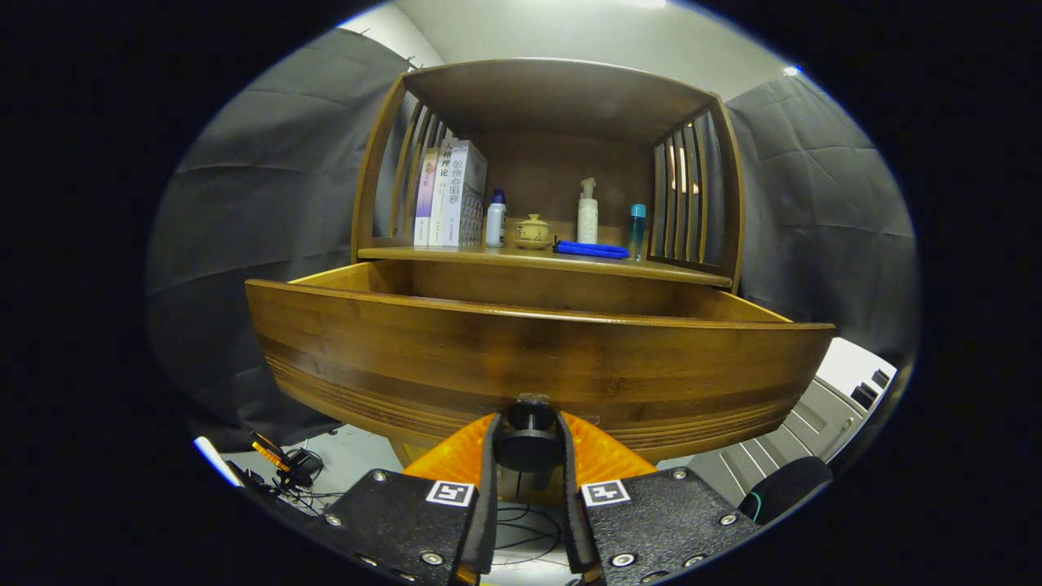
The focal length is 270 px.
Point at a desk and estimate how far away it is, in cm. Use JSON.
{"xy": [545, 262], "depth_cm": 30.8}
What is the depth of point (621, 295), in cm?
43.6
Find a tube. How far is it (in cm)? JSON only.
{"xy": [636, 230], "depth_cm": 52.8}
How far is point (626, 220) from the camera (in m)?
0.612
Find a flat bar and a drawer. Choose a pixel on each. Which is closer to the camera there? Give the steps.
Flat bar: pixel (593, 250), depth ≈ 47.8 cm
Drawer: pixel (537, 358), depth ≈ 14.5 cm
Compare the depths: 14.5 < 47.8
Answer: drawer
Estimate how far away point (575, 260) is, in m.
0.330
